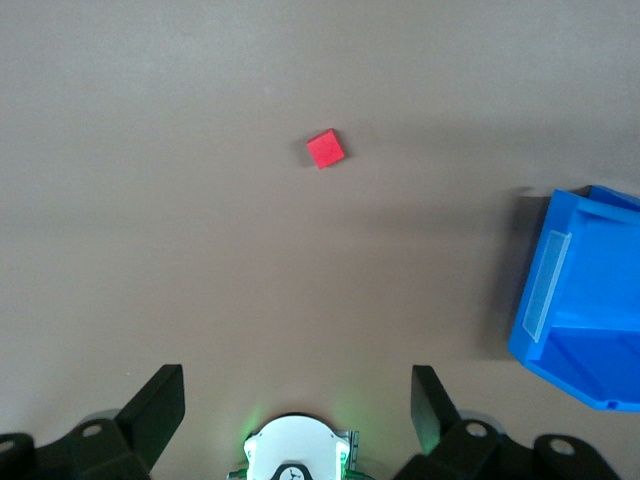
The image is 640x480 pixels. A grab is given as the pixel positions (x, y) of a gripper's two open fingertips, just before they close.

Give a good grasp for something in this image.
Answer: [[306, 157], [345, 136]]

